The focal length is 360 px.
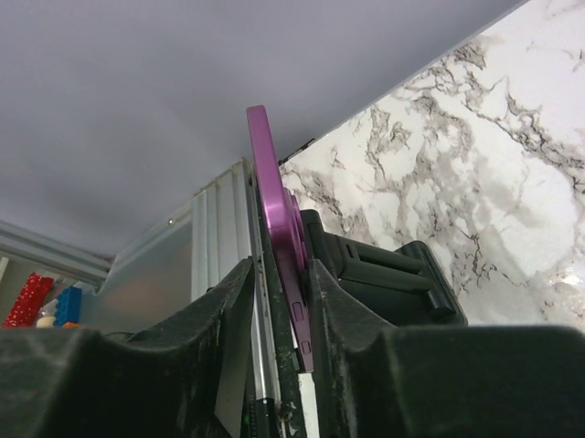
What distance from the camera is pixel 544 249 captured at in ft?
0.69

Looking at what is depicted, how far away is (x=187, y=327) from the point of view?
0.264 feet

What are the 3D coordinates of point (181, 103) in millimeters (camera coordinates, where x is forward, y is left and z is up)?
(379, 120, 125)

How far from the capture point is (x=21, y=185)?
0.43 meters

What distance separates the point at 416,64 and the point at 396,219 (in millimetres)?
177

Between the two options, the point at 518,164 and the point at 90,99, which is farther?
the point at 90,99

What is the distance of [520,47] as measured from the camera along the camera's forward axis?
0.28 m

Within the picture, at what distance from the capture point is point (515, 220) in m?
0.23

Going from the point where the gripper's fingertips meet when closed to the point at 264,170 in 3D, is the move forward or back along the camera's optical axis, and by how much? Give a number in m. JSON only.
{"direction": "back", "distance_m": 0.030}

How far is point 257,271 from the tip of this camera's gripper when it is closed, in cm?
21.5

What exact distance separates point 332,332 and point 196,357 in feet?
0.10

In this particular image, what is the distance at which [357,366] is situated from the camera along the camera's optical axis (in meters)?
0.04

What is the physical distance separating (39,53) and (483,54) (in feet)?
1.28

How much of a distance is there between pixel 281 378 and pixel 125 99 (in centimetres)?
31.1

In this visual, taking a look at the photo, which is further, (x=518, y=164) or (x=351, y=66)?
(x=351, y=66)

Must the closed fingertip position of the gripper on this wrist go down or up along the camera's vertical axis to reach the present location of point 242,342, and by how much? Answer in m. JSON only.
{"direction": "down", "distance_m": 0.018}

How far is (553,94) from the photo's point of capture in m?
0.25

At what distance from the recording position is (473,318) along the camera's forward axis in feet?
0.72

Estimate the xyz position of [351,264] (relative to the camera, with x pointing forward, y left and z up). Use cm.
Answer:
(18.6, -2.9, -2.2)

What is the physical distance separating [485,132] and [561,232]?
0.311ft

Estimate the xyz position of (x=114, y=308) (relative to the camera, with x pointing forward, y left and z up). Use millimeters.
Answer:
(485, 245, -120)

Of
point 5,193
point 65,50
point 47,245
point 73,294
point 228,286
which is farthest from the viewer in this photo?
point 73,294

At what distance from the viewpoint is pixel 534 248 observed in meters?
0.21

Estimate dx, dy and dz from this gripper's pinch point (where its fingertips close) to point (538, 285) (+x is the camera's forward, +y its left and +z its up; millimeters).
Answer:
(57, -147, -18)

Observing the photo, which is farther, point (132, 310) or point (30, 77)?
point (132, 310)

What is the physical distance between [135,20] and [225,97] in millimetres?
105

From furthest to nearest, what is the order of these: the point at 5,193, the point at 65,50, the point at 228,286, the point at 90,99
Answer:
the point at 5,193 → the point at 90,99 → the point at 65,50 → the point at 228,286
